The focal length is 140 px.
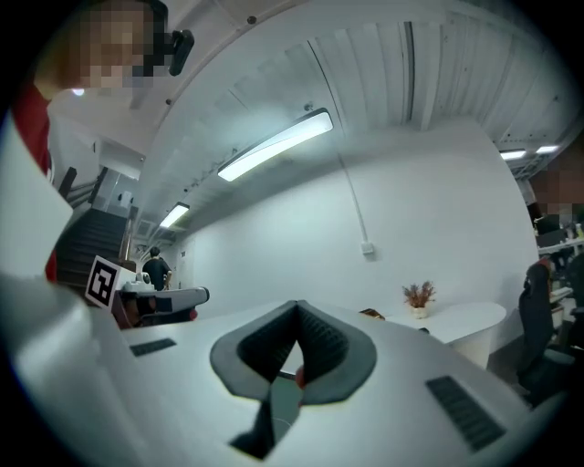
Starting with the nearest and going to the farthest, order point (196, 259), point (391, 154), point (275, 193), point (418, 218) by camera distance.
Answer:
point (418, 218) → point (391, 154) → point (275, 193) → point (196, 259)

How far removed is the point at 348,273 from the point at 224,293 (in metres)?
1.692

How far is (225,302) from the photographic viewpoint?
1.696 meters

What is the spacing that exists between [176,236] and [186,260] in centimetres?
118.5

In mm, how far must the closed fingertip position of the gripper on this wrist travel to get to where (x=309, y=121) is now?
1171

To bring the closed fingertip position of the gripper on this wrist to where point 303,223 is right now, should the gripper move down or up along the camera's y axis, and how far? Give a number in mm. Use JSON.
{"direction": "up", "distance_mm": 138}

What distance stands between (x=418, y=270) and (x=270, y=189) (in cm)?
182.1

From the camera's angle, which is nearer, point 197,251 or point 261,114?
point 261,114

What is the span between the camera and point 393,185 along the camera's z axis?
108.9 cm

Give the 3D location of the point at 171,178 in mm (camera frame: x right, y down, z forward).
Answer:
(-1822, -777, 1540)

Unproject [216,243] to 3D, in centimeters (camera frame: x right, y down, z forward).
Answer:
(-127.8, 21.0, 206.1)

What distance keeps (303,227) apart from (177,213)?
2.102 metres

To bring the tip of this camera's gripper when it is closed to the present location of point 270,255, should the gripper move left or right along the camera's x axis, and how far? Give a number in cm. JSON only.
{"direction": "left", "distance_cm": 27.1}

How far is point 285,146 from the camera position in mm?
1091

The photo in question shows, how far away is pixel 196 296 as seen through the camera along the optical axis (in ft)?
0.567

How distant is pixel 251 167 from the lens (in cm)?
127.5

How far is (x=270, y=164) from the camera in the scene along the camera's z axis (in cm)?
177.1

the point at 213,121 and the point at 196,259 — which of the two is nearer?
the point at 213,121

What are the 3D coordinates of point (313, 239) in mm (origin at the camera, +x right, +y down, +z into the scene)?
(181, 82, 1344)

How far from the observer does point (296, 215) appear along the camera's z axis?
149.6cm

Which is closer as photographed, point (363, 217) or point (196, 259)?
point (363, 217)

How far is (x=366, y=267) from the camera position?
1.067 metres

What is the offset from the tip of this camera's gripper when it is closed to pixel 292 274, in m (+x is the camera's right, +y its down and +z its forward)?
(-0.019, 0.384, 1.253)

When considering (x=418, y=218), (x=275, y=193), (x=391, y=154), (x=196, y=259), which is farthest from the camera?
(x=196, y=259)

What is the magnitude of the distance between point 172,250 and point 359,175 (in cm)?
457.6

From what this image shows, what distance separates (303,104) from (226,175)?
3.431 feet

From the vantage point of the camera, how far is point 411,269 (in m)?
0.889
